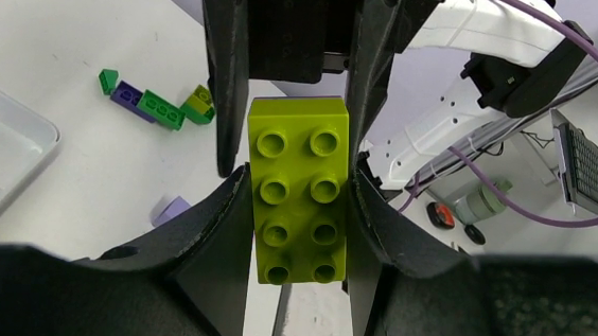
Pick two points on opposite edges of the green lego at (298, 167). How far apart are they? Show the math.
Physical size ~ 6.3 cm
Edge pixels: (298, 99), (298, 281)
Size in the image = 281 - 99 = 182 px
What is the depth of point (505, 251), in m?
1.230
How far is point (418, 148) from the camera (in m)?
0.551
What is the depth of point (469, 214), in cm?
109.3
